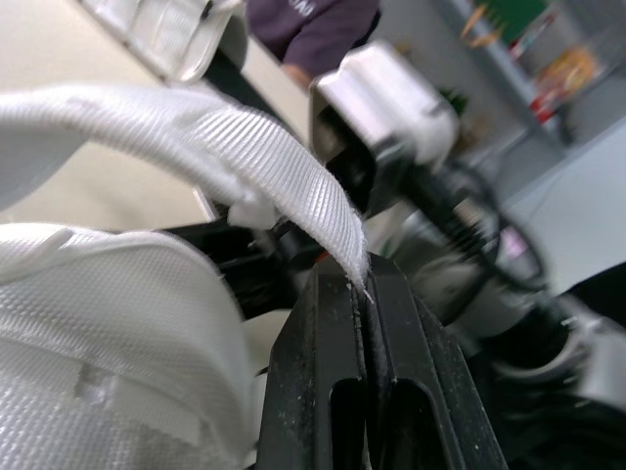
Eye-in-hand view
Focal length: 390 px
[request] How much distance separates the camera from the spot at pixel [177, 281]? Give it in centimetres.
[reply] 10.0 centimetres
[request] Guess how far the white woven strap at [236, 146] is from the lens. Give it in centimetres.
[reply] 6.6 centimetres
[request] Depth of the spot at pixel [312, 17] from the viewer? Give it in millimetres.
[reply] 820 millimetres
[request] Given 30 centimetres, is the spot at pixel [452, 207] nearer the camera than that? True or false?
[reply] true
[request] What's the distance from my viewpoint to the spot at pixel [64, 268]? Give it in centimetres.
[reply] 7.8 centimetres
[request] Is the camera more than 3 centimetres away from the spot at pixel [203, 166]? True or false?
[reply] true
